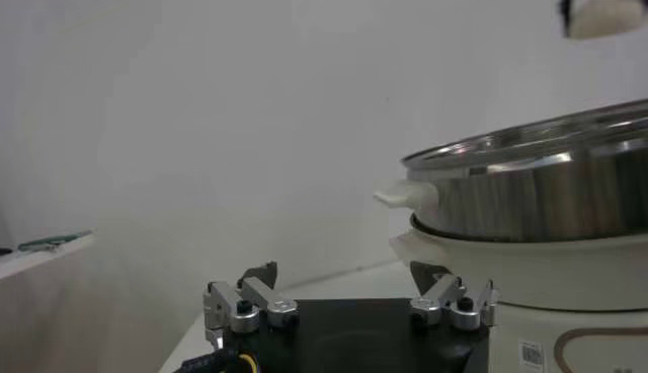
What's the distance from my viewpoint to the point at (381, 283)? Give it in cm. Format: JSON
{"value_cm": 59.5}

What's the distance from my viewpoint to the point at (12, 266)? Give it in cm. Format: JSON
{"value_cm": 42.3}

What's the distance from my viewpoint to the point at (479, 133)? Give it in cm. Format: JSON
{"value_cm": 67.3}

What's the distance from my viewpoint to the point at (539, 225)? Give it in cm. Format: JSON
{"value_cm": 24.3}

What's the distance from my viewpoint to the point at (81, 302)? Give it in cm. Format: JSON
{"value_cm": 67.0}

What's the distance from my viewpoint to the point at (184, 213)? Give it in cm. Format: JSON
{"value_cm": 66.1}

